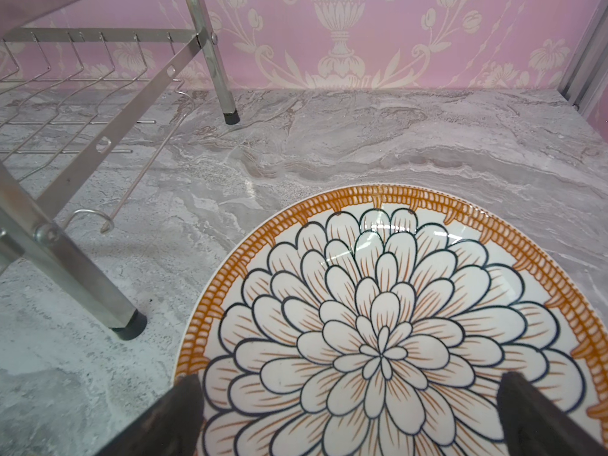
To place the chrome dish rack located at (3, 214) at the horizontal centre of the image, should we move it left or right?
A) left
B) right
B)
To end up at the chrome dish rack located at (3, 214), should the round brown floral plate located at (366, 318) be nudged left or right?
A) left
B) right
A)
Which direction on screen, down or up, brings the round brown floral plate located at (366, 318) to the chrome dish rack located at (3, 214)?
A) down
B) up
B)
